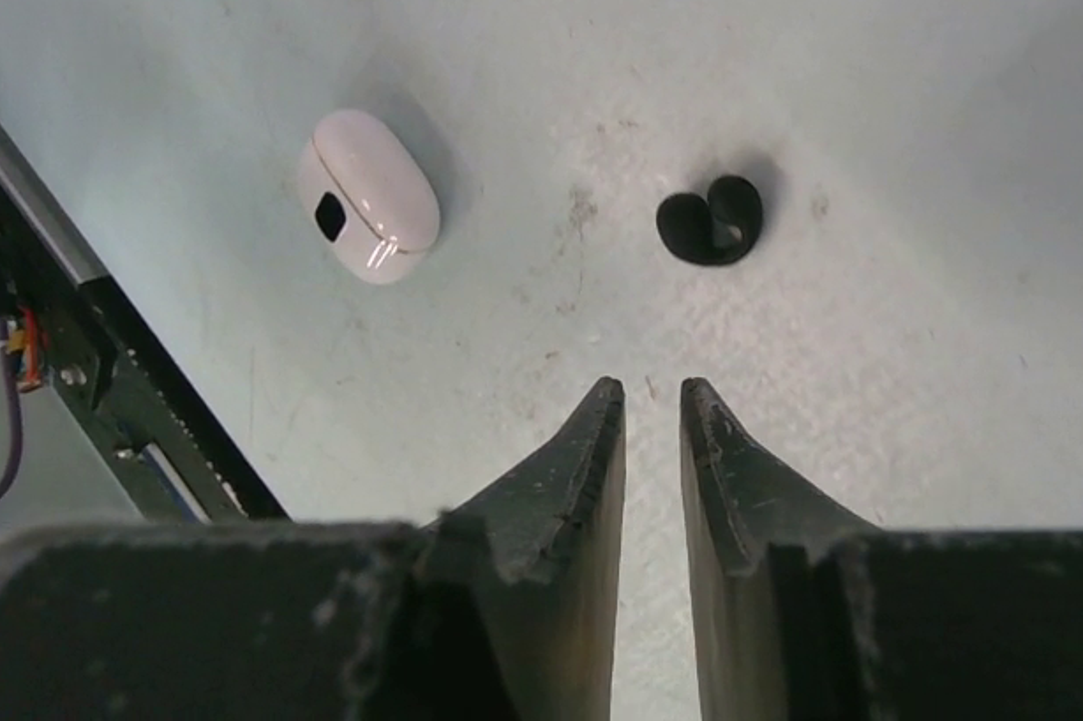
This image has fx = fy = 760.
Next: overall length of the black earbud at pixel (706,226).
Answer: Roughly 2.5 cm.
Give the depth of the black earbud at pixel (706,226) relative to the camera.
Answer: Roughly 18.8 cm.
How wide is the black earbud at pixel (706,226), for grasping purposes?
Answer: Roughly 1.7 cm.
